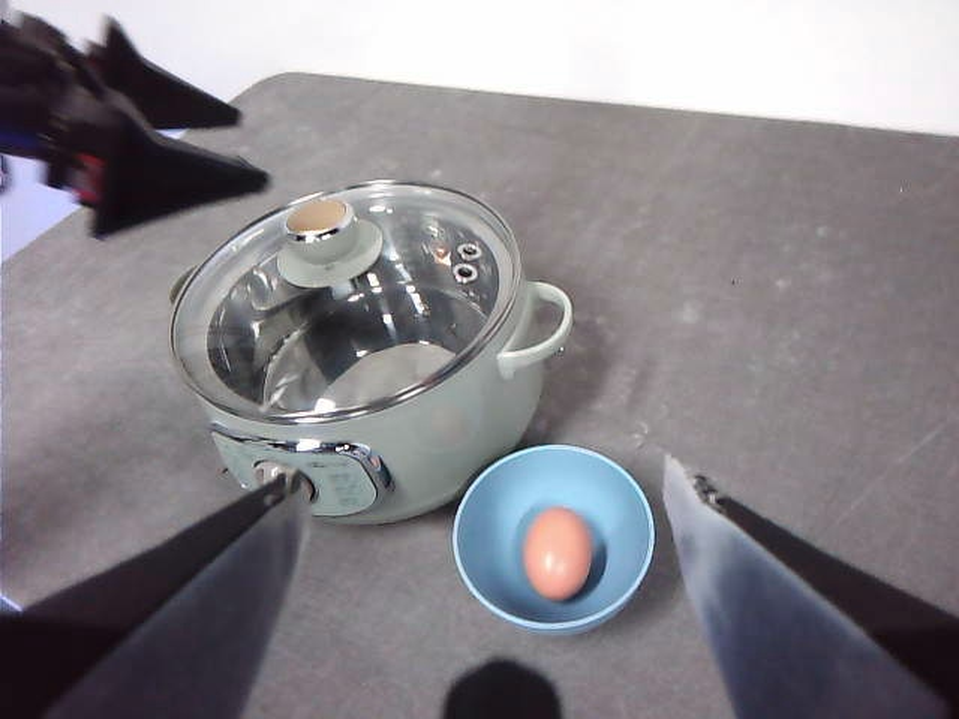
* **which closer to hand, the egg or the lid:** The egg.
